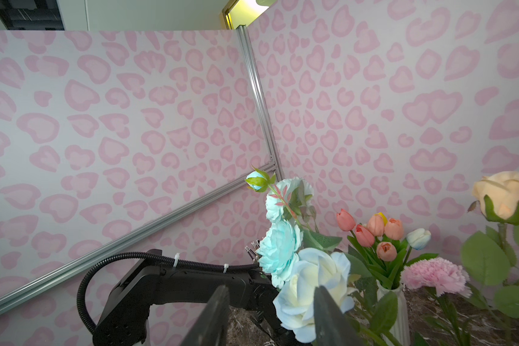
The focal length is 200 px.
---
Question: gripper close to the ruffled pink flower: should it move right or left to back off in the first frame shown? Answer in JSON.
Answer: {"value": "left"}

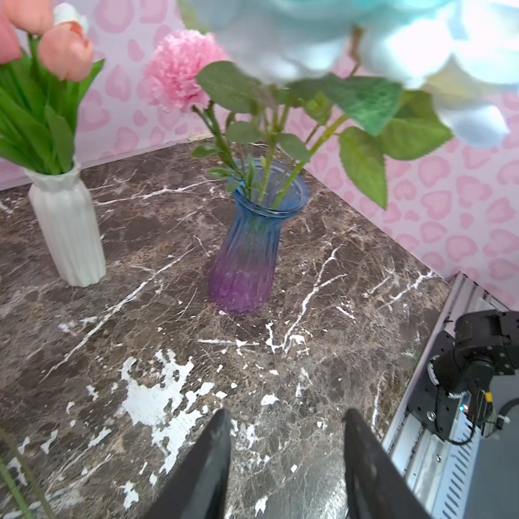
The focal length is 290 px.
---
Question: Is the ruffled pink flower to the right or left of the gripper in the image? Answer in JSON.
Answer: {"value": "left"}

